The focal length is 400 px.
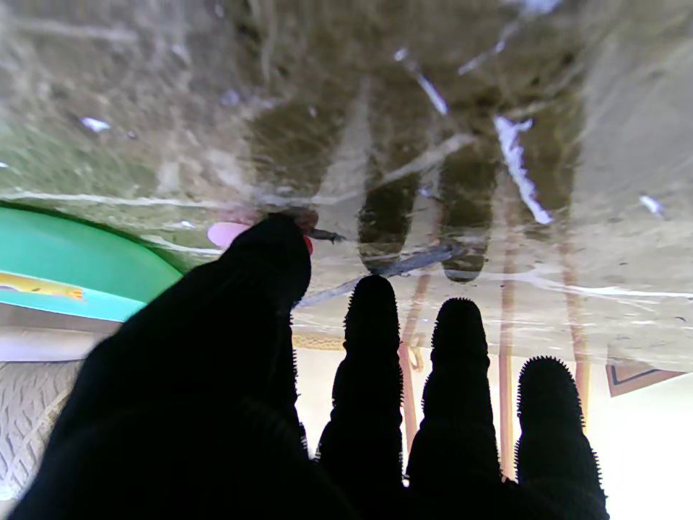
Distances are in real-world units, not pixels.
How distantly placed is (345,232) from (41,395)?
0.534m

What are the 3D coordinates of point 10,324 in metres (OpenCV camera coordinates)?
(-0.469, 0.090, 0.533)

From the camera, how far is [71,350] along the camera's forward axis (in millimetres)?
479

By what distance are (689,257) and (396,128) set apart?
9.2 cm

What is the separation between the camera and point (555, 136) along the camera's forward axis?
0.218 ft

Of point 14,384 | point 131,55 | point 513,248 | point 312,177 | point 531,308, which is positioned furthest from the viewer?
point 14,384

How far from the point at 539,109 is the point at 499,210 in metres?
0.035

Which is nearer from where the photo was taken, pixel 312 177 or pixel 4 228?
pixel 312 177

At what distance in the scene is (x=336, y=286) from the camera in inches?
7.16

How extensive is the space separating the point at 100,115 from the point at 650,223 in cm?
12.0

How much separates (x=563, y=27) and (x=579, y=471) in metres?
0.105

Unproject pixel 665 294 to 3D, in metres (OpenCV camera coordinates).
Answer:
(0.109, 0.012, 0.136)

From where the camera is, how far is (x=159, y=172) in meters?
0.095

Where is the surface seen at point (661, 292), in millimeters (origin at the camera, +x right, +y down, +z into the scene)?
(106, 11, 134)

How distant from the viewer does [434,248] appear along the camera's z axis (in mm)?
122

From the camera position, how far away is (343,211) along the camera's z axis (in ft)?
0.341

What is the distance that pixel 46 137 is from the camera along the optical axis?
0.086 m

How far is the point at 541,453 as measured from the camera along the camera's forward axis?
0.110m

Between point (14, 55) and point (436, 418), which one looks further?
point (436, 418)

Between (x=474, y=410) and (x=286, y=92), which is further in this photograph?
(x=474, y=410)

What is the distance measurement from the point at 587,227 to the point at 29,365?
2.093 feet

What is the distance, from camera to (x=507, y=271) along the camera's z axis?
0.134m

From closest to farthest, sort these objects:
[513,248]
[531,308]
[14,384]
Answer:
1. [513,248]
2. [531,308]
3. [14,384]
